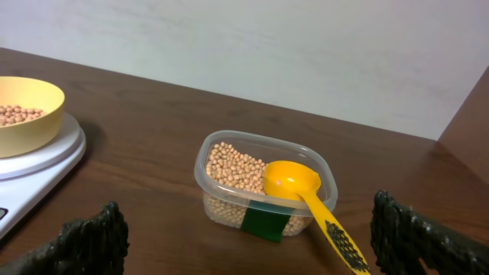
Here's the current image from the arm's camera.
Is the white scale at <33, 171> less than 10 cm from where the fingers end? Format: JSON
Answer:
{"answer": false}
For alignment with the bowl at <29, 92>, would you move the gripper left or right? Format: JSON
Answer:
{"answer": "left"}
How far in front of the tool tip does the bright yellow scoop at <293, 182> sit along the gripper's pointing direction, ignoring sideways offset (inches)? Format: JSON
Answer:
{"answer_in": 6.5}
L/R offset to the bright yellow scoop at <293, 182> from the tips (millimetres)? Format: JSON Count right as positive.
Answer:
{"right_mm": 57}
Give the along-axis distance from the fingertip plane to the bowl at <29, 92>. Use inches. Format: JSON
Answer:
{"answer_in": 9.0}
